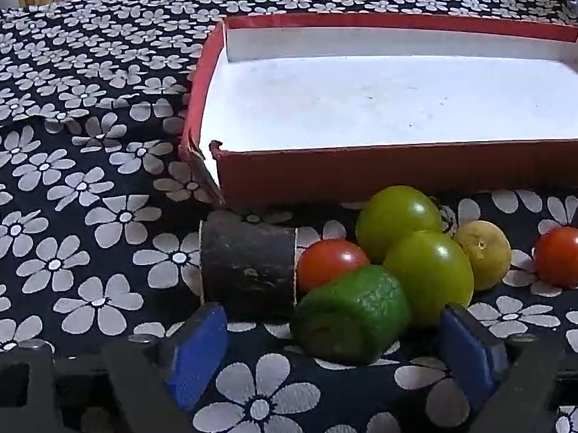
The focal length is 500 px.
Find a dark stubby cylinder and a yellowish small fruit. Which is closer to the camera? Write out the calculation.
Dark stubby cylinder: pixel (248, 264), depth ≈ 16.8 cm
Yellowish small fruit: pixel (486, 244), depth ≈ 19.1 cm
Compare the depths: 16.8 < 19.1
Answer: dark stubby cylinder
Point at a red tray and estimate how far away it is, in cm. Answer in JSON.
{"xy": [466, 167], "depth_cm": 22.1}
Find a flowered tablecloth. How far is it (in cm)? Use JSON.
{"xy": [24, 209], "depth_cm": 22.5}
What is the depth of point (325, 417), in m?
0.135
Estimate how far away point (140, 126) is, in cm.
28.0
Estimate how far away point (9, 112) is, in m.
0.314
